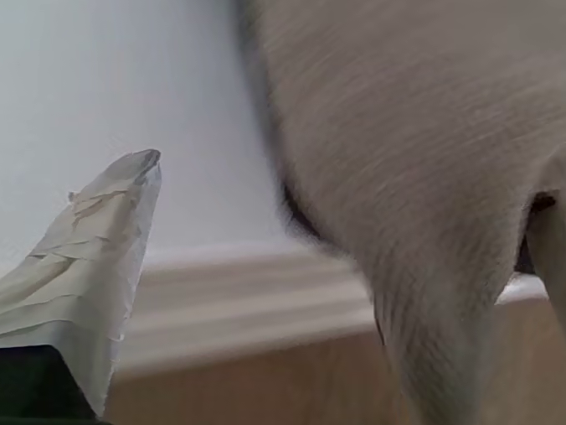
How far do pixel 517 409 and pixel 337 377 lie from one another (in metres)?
0.387

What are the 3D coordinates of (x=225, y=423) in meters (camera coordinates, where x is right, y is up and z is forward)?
(-0.074, -0.270, 0.712)

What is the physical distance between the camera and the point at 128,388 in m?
0.667

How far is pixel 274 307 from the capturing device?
699mm

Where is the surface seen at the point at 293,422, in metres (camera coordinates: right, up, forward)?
(0.014, -0.284, 0.753)

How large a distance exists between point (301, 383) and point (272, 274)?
178 mm

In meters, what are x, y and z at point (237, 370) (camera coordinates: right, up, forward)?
(-0.060, -0.208, 0.729)

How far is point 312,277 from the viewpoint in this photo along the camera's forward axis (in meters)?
0.724

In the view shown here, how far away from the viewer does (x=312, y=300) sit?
2.382 feet

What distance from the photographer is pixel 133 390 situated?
66.8 centimetres

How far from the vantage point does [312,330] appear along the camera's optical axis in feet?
2.370

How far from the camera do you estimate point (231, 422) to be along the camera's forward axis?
71.6 centimetres

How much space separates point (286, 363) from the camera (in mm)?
761

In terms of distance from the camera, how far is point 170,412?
68.3 centimetres
